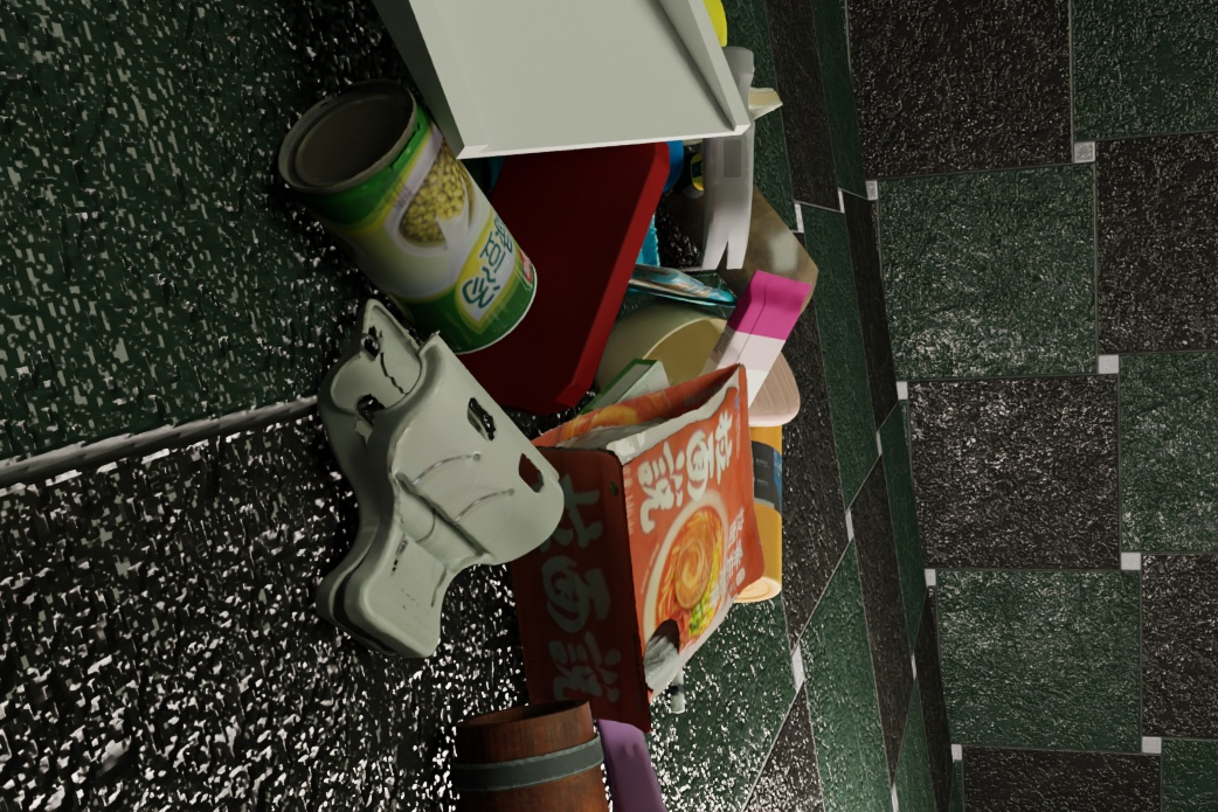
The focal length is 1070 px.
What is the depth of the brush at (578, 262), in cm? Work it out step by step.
Edges: (598, 148), (506, 409)
Physical span across the line of sight ≈ 14.8 cm
Span in pixels = √((598 - 506)² + (409 - 148)²) = 277 px
Depth = focal length · physical span / span in pixels = 1070 · 14.8 / 277 = 57.2 cm
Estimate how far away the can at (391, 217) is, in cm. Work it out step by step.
Edges: (318, 102), (513, 330)
Physical span across the line of sight ≈ 13.9 cm
Span in pixels = √((513 - 318)² + (330 - 102)²) = 300 px
Depth = focal length · physical span / span in pixels = 1070 · 13.9 / 300 = 49.6 cm
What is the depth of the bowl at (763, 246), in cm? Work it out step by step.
Edges: (662, 243), (816, 264)
Physical span across the line of sight ≈ 14.0 cm
Span in pixels = √((816 - 662)² + (264 - 243)²) = 155 px
Depth = focal length · physical span / span in pixels = 1070 · 14.0 / 155 = 96.6 cm
